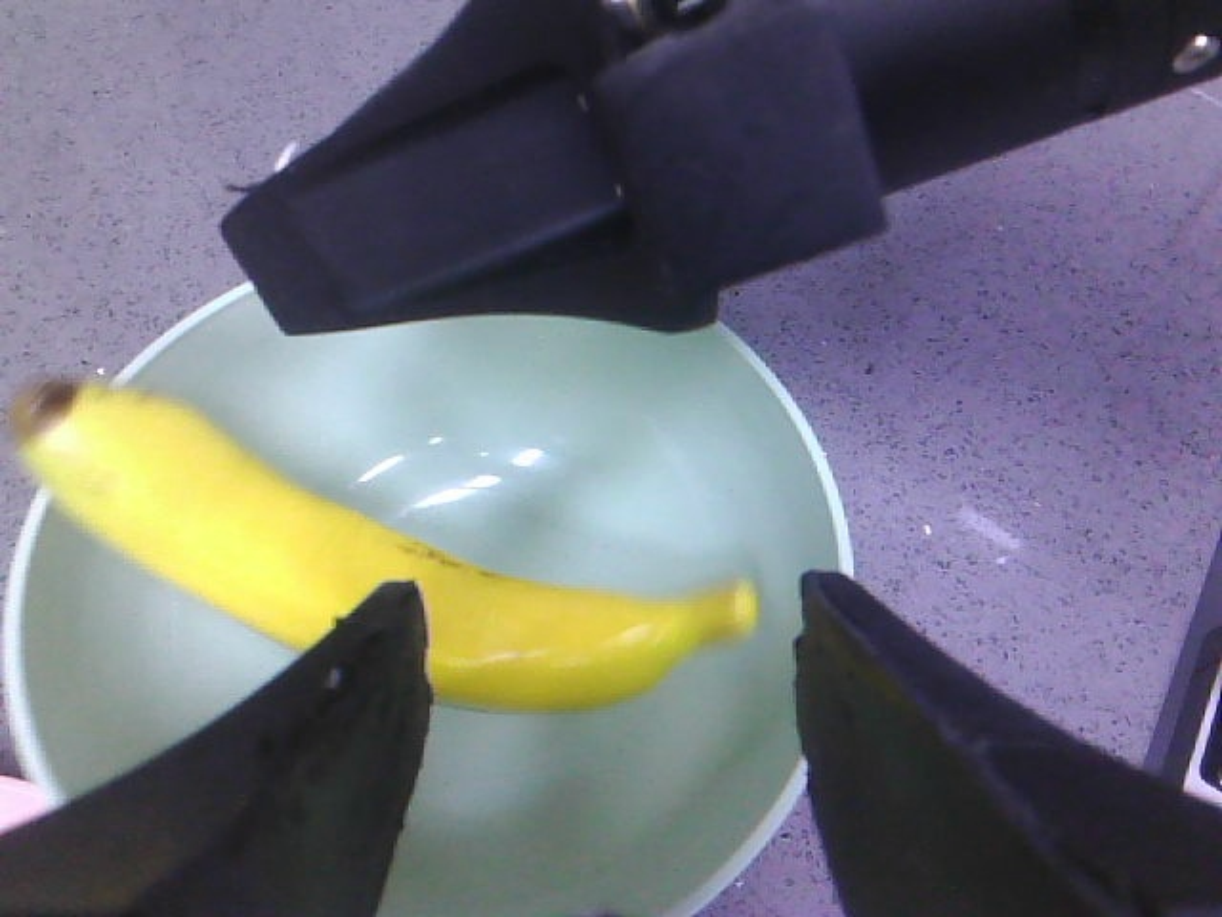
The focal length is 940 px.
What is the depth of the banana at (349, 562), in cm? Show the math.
Physical size: about 15.7 cm
Edges: (24, 460), (676, 665)
Size in pixels = sqrt((676 - 24)^2 + (665 - 460)^2) = 683 px
Distance from the camera = focal length * physical size / size in pixels = 940 * 15.7 / 683 = 21.6 cm
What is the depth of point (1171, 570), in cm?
36.5
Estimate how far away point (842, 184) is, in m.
0.101
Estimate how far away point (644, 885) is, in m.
0.212
